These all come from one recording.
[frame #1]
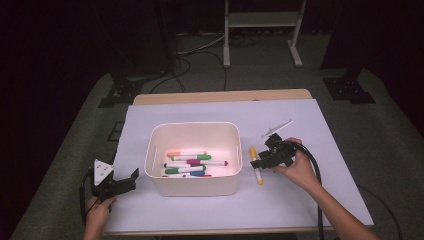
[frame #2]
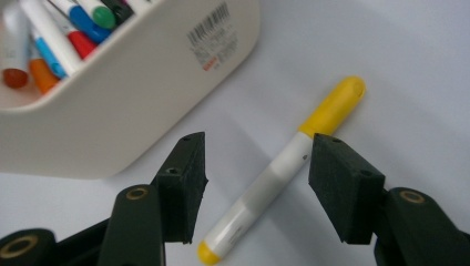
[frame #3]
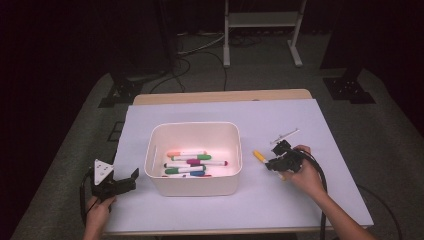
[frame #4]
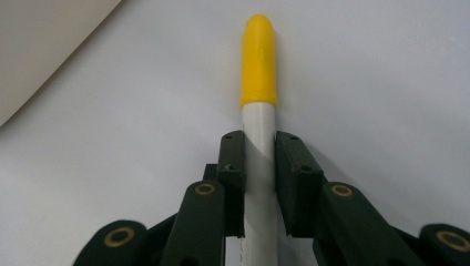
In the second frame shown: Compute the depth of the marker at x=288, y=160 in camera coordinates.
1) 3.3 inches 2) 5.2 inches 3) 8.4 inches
2) 5.2 inches
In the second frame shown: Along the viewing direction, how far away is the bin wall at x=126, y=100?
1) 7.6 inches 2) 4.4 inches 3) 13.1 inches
2) 4.4 inches
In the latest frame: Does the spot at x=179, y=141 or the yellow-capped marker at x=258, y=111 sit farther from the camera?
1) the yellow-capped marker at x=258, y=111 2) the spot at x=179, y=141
2) the spot at x=179, y=141
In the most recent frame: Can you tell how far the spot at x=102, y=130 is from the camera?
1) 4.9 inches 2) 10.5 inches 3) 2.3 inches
1) 4.9 inches
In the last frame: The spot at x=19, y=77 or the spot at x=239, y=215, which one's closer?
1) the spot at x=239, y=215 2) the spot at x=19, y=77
1) the spot at x=239, y=215
